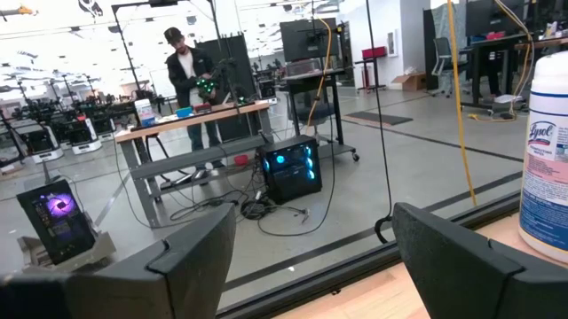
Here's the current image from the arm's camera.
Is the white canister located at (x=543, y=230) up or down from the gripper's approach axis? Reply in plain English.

To aim directly at the white canister located at (x=543, y=230), the end effector must shift, in its own frame, down.

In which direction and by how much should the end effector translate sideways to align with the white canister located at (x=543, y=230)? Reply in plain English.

Relative to the jaws, the side-to-side position of the white canister located at (x=543, y=230) is 13.4cm right.

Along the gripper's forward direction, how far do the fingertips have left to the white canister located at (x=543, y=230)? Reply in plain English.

The white canister located at (x=543, y=230) lies ahead of the gripper tips, along the gripper axis, by 4.1cm.

